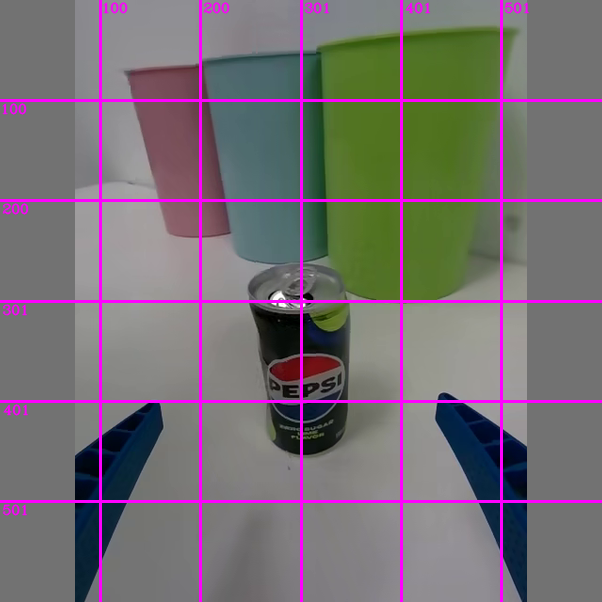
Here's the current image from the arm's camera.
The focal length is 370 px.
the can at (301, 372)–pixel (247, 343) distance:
14.2 centimeters
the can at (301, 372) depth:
18.8 centimeters
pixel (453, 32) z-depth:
24.9 centimeters
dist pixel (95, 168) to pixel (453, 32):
102.4 centimeters
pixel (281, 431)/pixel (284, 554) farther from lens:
Pixel (281, 431)
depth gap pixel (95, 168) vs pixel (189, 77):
55.9 centimeters
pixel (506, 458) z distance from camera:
11.1 centimeters
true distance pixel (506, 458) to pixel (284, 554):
11.9 centimeters
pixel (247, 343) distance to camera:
32.3 centimeters
